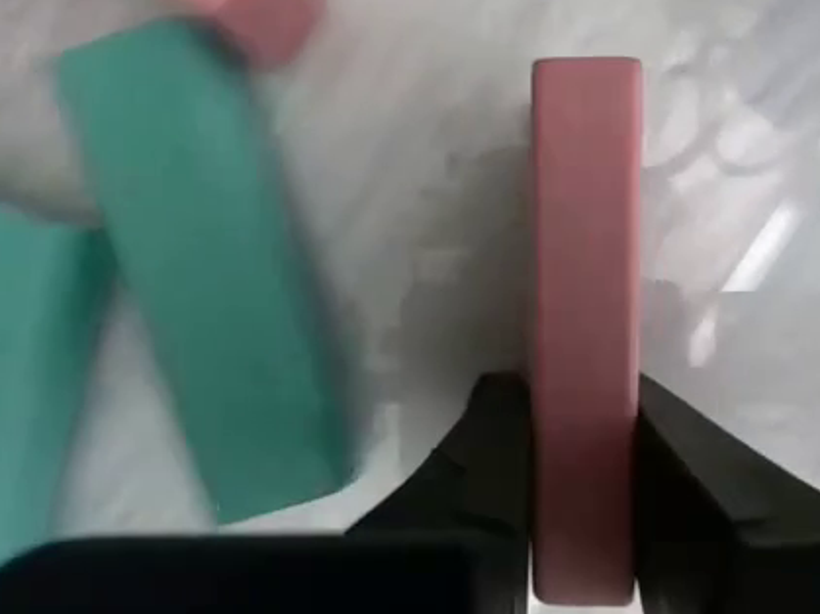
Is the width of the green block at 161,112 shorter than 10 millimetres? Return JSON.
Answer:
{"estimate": false}
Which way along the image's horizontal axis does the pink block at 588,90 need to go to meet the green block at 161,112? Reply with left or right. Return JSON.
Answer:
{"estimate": "left"}
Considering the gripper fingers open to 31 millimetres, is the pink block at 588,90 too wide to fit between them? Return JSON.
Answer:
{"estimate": false}
